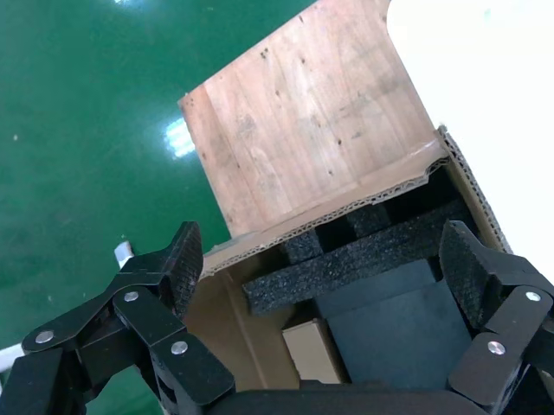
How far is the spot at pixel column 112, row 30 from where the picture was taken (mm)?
1384
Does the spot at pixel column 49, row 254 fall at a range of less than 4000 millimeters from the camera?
Yes.
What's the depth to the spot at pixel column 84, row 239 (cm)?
158.1
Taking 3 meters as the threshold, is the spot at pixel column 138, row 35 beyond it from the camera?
No.
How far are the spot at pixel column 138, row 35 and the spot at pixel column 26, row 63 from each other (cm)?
55.9
